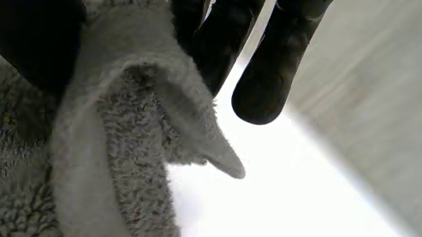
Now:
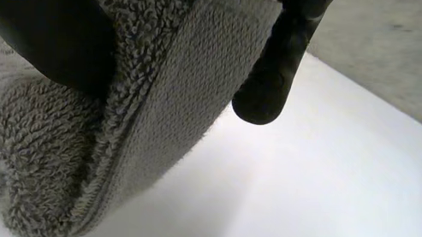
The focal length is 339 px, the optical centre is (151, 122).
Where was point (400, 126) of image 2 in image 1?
out of view
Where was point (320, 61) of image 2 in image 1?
out of view
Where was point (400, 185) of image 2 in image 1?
out of view
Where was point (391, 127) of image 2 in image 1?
out of view
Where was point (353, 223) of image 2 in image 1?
out of view
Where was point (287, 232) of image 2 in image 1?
out of view
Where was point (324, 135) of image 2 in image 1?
out of view
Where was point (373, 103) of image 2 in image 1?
out of view
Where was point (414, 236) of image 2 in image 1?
out of view
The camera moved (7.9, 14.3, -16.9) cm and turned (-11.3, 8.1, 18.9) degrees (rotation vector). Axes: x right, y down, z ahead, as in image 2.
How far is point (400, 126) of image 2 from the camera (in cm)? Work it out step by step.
In image 1: out of view, so can't triangulate
Depth by eye ~ 51.2 cm
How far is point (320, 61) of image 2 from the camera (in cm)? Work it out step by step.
In image 1: out of view, so can't triangulate
Depth by eye ~ 61.8 cm
